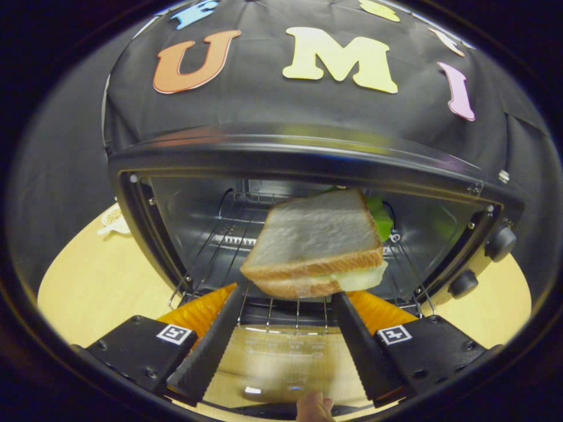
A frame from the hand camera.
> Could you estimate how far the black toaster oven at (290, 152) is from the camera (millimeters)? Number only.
77
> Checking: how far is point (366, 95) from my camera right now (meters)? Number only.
0.414
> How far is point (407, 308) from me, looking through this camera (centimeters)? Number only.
14.9
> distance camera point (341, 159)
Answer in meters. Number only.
0.076
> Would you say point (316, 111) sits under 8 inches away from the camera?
no
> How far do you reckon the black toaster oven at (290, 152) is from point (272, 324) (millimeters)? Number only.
178
